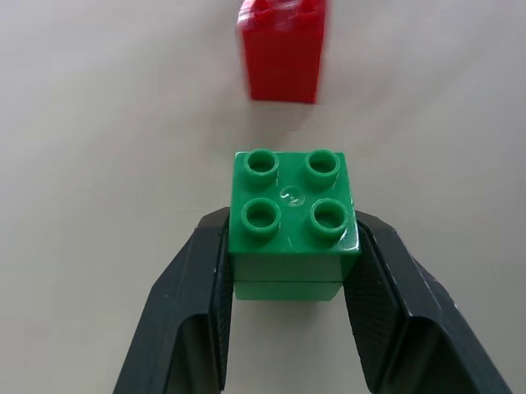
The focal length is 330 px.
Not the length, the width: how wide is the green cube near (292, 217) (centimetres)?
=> ~3.1 cm
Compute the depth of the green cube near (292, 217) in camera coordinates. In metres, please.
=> ~0.079 m
